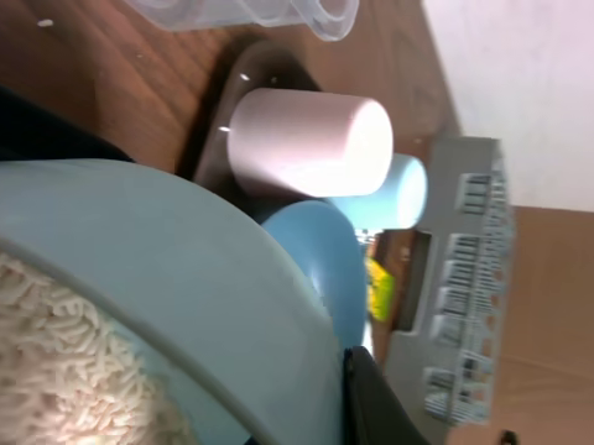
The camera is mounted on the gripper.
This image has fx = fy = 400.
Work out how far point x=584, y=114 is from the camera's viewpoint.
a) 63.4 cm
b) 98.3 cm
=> a
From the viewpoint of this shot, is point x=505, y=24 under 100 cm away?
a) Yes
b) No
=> a
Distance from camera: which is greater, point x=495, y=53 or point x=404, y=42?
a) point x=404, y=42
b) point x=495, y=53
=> b
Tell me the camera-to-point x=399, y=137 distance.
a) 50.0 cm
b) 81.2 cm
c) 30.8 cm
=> a
